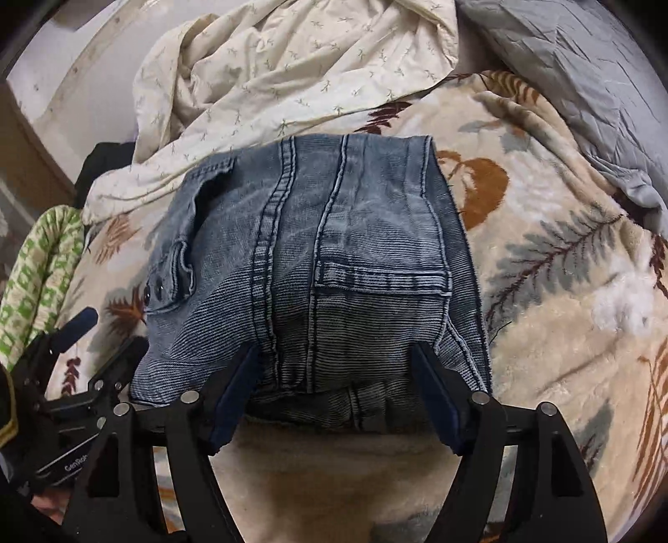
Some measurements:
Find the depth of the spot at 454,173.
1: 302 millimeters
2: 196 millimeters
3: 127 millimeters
2
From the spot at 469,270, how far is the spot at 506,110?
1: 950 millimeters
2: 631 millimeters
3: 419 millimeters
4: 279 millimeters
4
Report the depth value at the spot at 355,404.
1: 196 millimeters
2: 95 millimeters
2
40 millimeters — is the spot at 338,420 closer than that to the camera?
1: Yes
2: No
2
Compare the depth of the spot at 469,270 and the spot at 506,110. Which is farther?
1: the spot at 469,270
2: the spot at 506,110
2
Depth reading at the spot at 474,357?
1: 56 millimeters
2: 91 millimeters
2
